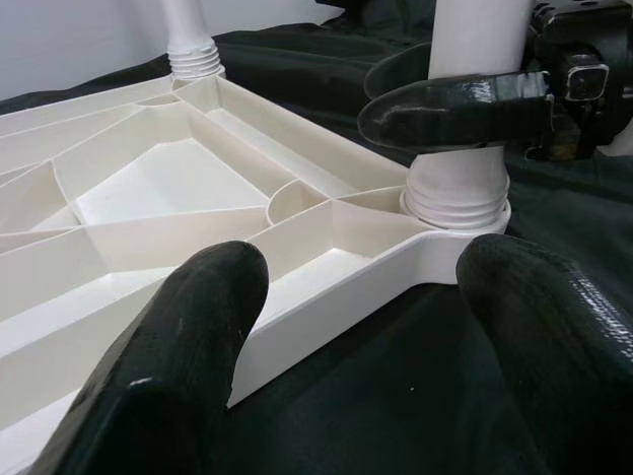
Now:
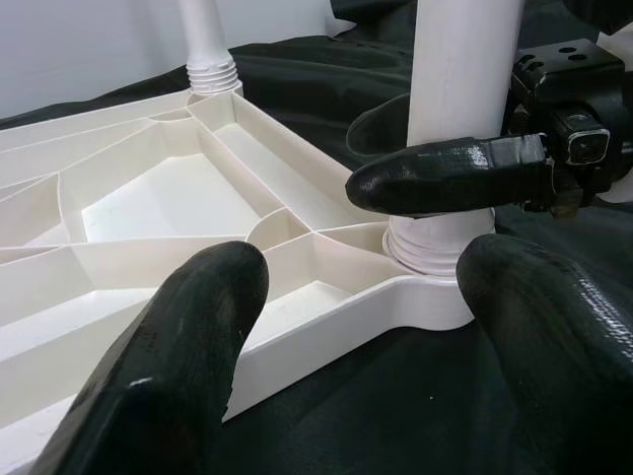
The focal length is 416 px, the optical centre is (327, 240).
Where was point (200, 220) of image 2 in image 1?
[204, 200]
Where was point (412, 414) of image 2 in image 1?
[445, 363]
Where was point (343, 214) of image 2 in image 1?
[348, 186]
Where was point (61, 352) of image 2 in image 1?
[95, 327]
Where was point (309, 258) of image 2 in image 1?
[327, 225]
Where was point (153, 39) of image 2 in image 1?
[124, 27]
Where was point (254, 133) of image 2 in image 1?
[245, 114]
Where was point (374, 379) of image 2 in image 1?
[403, 334]
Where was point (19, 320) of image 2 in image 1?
[35, 306]
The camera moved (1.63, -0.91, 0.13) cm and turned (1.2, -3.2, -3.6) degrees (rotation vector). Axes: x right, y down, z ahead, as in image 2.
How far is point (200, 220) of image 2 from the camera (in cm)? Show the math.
Match in image 1: (204, 200)
Lens distortion: small
With the camera's turn undone = (204, 200) rotated by (-1.2, 3.2, 3.6) degrees = (231, 203)
Disparity in x = 231 − 200 = 31 px
Pixels from centre = 231 − 327 = -96 px
Depth = (focal length × move right − pixels from centre × move ahead) / disparity = (416 × 1.63 − (-96) × 0.13) / 31 = (678.08 − (-12.48)) / 31 = 690.56 / 31 = 22.3 cm
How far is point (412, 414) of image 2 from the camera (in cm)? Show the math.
Match in image 1: (445, 363)
Lens distortion: small
With the camera's turn undone = (445, 363) rotated by (-1.2, 3.2, 3.6) degrees = (463, 383)
Disparity in x = 463 − 412 = 51 px
Pixels from centre = 463 − 327 = 136 px
Depth = (focal length × move right − pixels from centre × move ahead) / disparity = (416 × 1.63 − 136 × 0.13) / 51 = (678.08 − 17.68) / 51 = 660.4 / 51 = 12.9 cm
